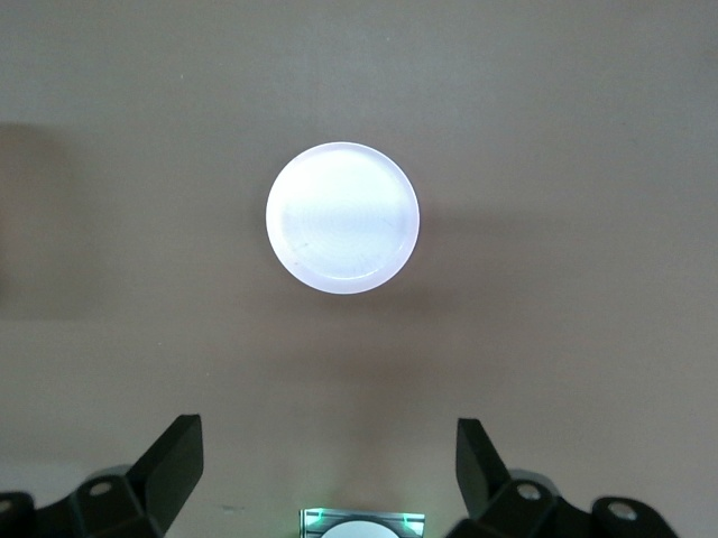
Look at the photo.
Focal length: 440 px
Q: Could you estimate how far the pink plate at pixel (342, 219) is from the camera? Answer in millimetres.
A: ~540 millimetres.
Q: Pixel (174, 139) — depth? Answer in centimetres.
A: ~52.1 centimetres.
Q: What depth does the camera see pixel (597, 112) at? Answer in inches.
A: ~19.4 inches.
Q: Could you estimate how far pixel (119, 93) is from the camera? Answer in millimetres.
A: ~508 millimetres.
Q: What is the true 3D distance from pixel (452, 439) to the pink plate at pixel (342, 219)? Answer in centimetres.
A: ~35.8 centimetres.
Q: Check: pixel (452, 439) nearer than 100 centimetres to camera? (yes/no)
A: Yes.
